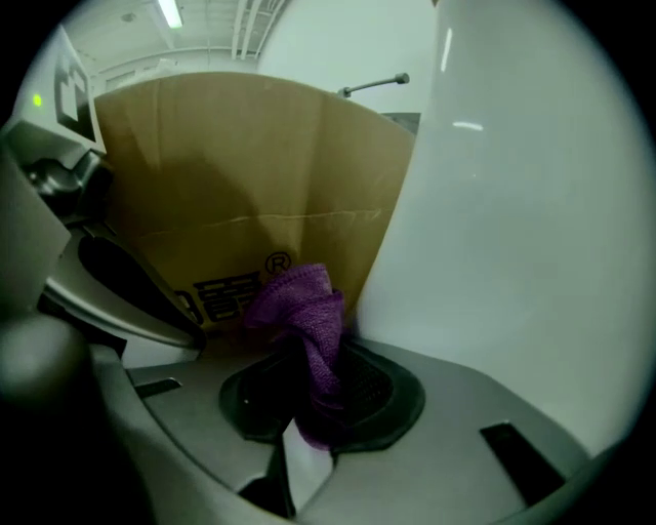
Looking through the camera, the spot at (228, 150) is about 9.5 cm away.
Between the purple cloth at (303, 308) and the spot at (301, 223), the one that lies farther from the camera is the spot at (301, 223).
When the spot at (231, 230) and the spot at (323, 286) are compared by distance to the camera, the closer is the spot at (323, 286).
From the lens, the spot at (210, 218) is about 12.2 cm away.
